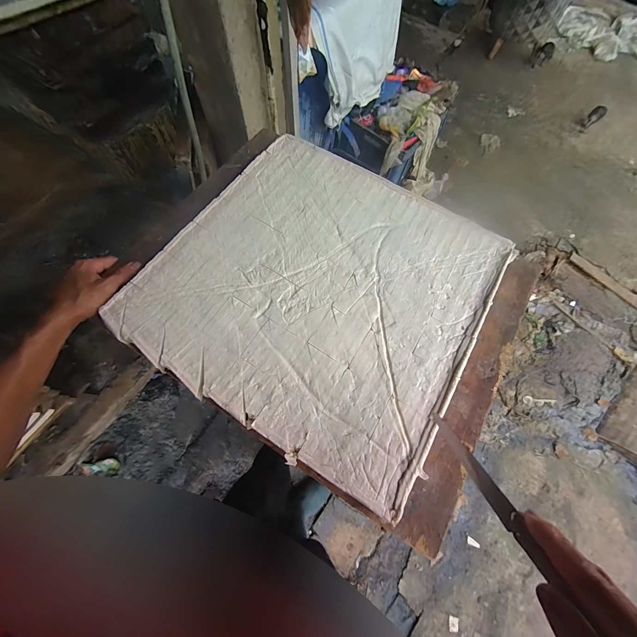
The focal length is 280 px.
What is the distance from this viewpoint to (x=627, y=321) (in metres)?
1.556

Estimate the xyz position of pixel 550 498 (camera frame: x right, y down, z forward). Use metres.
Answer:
(1.028, 0.797, 1.252)

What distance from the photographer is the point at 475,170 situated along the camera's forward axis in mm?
1890

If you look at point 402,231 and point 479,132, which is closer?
point 402,231

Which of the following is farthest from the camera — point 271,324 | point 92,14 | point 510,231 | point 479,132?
point 479,132

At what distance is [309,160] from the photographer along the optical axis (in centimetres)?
54.0

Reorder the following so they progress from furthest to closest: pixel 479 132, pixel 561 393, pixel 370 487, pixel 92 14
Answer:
pixel 479 132, pixel 561 393, pixel 92 14, pixel 370 487

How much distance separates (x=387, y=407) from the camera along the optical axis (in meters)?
0.376

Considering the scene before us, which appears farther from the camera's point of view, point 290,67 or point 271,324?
point 290,67

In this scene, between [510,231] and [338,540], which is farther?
[510,231]

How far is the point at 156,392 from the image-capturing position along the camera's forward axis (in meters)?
1.374

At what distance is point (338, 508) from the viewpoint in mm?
1202

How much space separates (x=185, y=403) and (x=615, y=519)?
2.010m

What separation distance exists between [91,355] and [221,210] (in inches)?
53.27

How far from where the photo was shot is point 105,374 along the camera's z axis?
135.0cm

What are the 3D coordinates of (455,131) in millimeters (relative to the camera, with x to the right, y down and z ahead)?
(973, -1323, 2001)

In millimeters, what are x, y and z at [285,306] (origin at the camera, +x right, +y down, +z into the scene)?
(-50, -18, 426)

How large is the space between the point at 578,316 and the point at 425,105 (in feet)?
4.725

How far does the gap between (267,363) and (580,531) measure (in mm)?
1674

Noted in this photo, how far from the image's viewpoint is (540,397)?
1.403 meters

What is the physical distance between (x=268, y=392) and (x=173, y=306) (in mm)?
190

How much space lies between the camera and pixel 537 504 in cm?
124.0

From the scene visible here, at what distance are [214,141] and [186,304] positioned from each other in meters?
0.935
